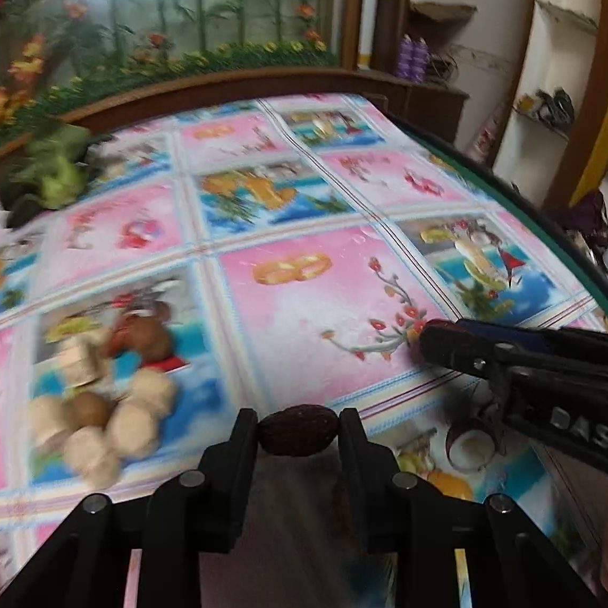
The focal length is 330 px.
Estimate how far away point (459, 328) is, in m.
0.139
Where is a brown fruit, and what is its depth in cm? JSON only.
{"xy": [306, 429], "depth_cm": 11.2}
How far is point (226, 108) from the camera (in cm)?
41.2
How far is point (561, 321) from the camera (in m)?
0.202
